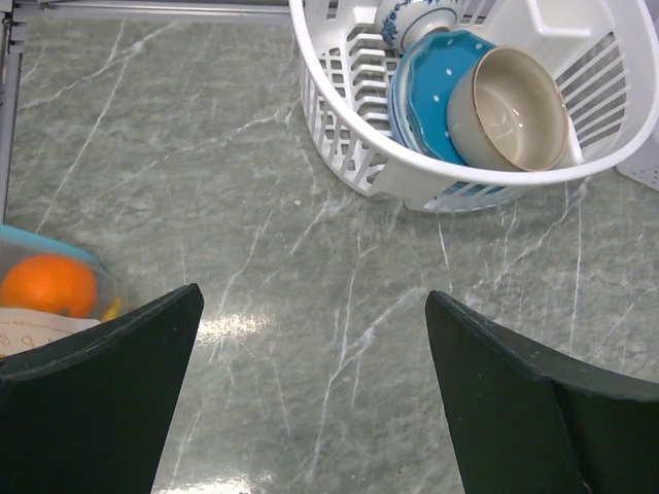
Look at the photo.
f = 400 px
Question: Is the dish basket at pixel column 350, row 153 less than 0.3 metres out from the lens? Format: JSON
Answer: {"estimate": false}

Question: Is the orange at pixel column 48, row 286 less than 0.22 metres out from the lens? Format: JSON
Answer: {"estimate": false}

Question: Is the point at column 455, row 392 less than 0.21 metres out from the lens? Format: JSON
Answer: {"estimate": true}

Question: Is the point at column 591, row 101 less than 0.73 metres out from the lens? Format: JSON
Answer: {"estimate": true}

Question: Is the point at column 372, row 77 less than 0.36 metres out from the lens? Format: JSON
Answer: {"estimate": false}

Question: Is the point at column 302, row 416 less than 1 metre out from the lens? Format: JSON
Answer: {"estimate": true}

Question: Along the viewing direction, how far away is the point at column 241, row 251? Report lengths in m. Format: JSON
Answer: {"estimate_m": 0.470}

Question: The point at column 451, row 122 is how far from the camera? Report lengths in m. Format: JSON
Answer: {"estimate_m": 0.445}

